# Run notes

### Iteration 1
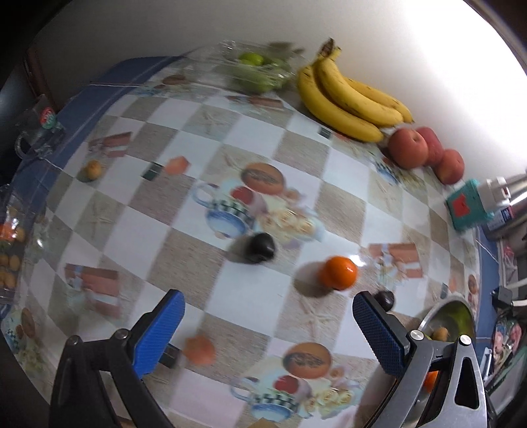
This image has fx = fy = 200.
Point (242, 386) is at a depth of 5.9 inches.
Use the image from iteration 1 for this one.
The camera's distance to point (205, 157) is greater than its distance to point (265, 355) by 2.4 inches.
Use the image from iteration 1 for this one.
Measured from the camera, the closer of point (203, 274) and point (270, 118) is point (203, 274).

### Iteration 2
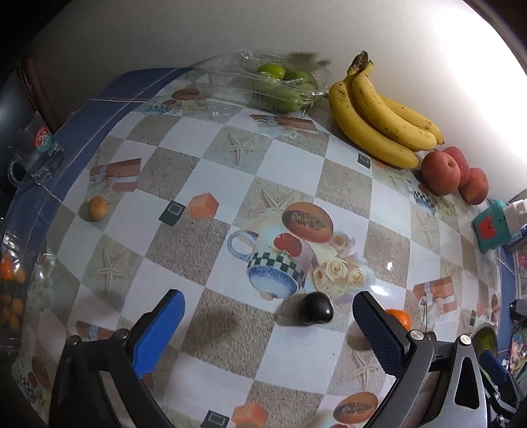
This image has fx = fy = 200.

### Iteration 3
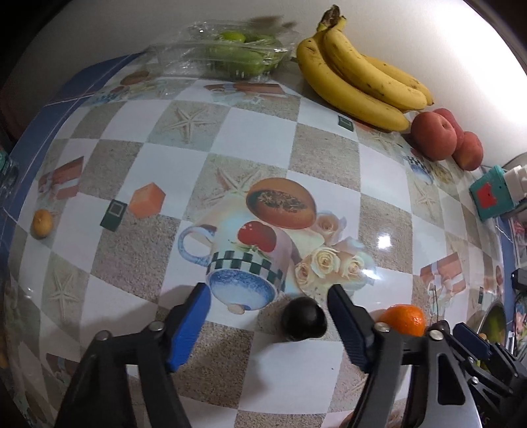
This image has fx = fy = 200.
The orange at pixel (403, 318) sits 4.1 inches from the camera.
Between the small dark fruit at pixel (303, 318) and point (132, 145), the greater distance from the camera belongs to point (132, 145).
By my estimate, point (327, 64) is 6.7 inches from the camera.
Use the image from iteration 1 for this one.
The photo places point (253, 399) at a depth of 5.7 inches.
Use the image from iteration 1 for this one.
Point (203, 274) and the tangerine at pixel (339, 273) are 5.0 inches apart.
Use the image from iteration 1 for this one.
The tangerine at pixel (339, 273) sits 6.7 inches from the camera.
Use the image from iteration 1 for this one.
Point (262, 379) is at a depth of 6.1 inches.
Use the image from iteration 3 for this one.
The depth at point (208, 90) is 7.2 inches.
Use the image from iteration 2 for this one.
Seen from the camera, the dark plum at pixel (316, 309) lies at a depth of 5.7 inches.
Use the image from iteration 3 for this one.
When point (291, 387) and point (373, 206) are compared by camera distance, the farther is point (373, 206).
